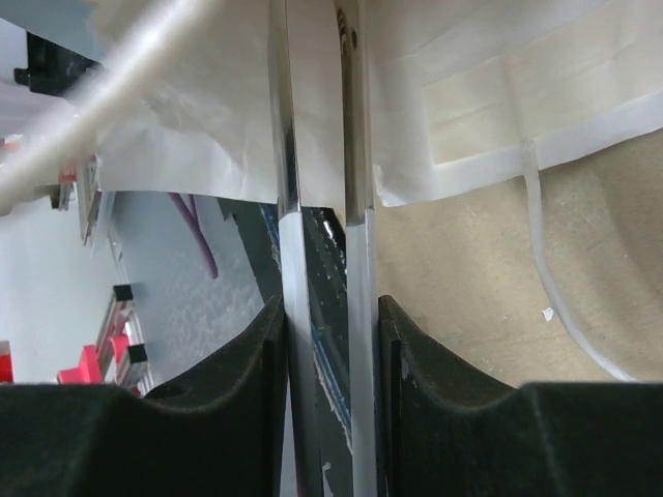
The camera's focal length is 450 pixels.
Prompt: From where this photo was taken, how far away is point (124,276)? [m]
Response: The depth is 0.775 meters.

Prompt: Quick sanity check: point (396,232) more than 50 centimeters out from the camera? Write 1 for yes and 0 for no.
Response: 0

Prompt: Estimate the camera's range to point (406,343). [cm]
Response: Looks like 9.8 centimeters.

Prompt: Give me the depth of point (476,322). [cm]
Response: Roughly 22.2 centimeters.

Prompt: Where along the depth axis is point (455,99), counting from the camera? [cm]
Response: 22.0 centimeters from the camera.

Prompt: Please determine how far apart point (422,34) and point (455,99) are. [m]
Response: Around 0.039 meters, point to point.

